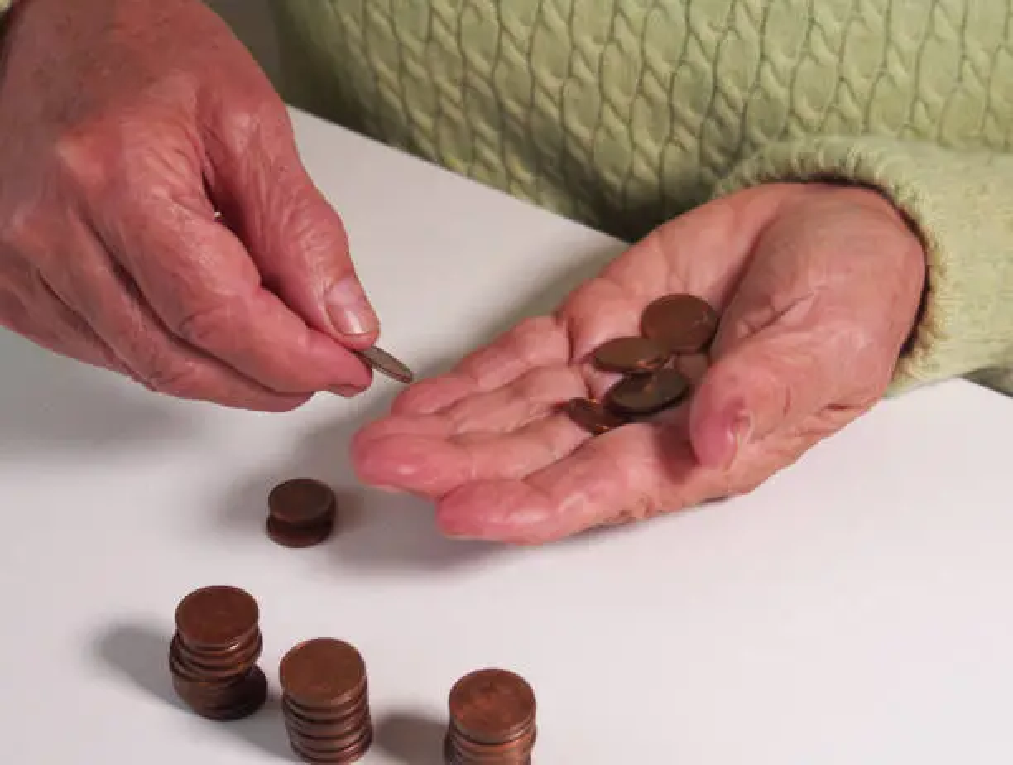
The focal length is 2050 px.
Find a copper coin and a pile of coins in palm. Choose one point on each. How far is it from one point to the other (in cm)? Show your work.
Copper coin: at (216, 664), depth ≈ 47.0 cm
Pile of coins in palm: at (648, 365), depth ≈ 55.6 cm
Offset across the image ≈ 12.6 cm
Depth offset = 55.6 − 47.0 = 8.6 cm
Straight-line distance = √(offset across the image² + depth offset²) = √(12.6² + 8.6²) = 15.3 cm
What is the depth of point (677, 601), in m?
0.512
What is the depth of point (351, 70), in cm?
72.4
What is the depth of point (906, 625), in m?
0.508
